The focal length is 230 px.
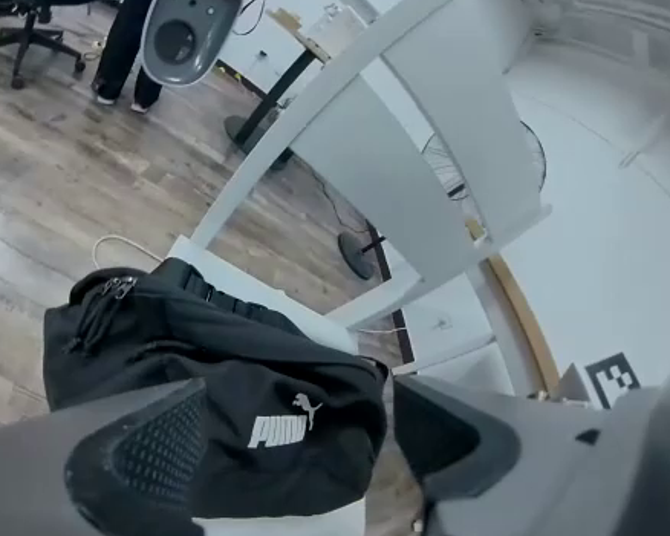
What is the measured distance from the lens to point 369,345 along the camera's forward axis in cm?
138.1

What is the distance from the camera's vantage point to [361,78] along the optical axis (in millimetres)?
182

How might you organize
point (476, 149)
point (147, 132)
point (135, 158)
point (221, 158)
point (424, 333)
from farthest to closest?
point (424, 333)
point (221, 158)
point (147, 132)
point (135, 158)
point (476, 149)

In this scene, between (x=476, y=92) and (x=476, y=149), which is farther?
(x=476, y=149)

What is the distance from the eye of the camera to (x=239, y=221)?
102.7 cm

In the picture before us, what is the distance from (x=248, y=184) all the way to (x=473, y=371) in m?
1.56

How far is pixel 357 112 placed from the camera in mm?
205

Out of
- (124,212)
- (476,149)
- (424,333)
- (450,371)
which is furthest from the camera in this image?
(424,333)

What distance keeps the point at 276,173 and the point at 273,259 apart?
0.80m

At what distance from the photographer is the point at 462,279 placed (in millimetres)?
1588

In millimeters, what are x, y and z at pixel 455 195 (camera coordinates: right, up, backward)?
(815, 482, -1458)

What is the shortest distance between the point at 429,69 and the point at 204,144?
1.34 meters

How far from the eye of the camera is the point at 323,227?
1.67 metres

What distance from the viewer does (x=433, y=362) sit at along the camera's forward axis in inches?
50.59

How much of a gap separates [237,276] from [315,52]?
1153mm

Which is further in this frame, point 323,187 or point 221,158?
point 323,187

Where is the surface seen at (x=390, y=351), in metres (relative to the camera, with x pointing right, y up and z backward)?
(0.386, -0.565, -1.527)

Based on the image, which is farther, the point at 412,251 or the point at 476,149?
the point at 412,251

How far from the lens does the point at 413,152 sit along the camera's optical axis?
240 mm

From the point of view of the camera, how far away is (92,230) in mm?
492

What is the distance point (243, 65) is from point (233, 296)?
289.7 centimetres

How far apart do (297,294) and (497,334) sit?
2.836ft

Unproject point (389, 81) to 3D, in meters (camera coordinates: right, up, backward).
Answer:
(0.664, 2.073, -2.178)
